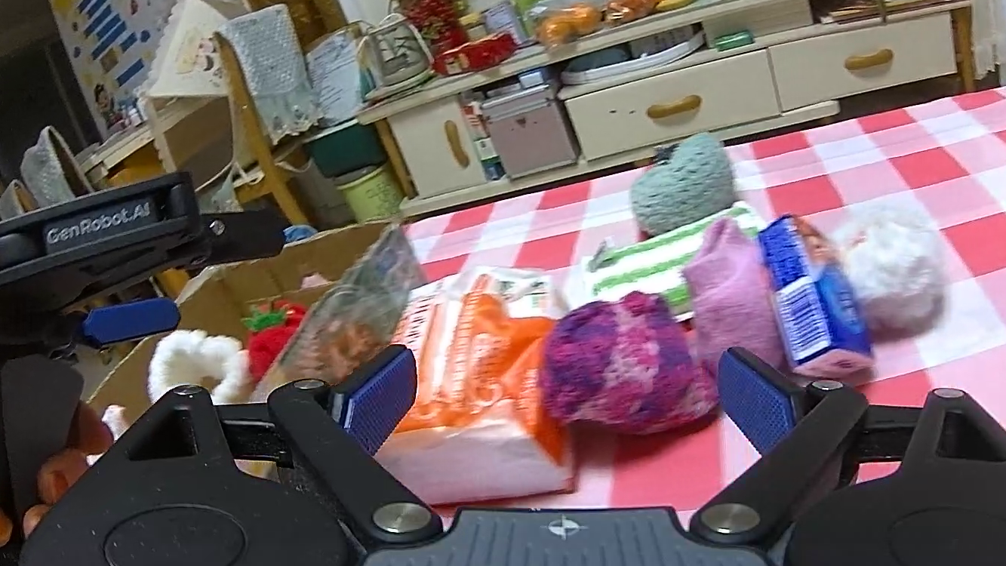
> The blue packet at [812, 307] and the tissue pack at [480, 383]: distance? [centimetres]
Somewhere around 14.6 centimetres.
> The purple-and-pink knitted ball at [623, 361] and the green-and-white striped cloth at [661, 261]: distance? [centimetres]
Somewhere around 11.7 centimetres.
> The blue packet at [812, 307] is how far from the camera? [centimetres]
Looks like 21.6 centimetres.
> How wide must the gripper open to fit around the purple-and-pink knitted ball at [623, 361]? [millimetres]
It's about 70 millimetres across.
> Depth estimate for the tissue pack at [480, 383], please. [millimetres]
The depth is 243 millimetres.
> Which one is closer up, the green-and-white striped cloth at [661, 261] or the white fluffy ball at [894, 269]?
Closer: the white fluffy ball
